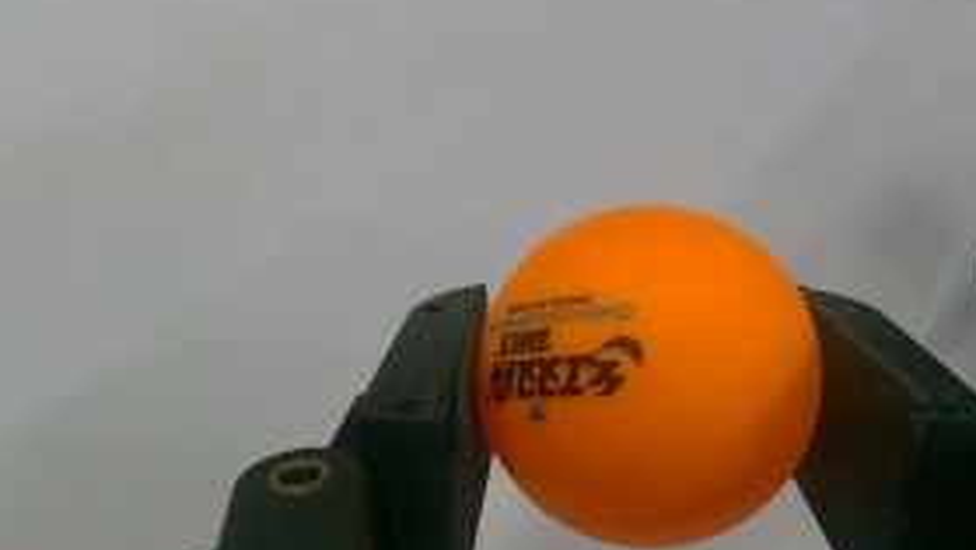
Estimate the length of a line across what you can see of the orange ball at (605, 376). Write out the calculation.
Actual size ≈ 3.9 cm
Edges: (481, 376), (820, 376)
Apparent size = 820 - 481 = 339 px
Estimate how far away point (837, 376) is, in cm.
8.8
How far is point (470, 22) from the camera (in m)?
0.251
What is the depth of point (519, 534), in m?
0.183
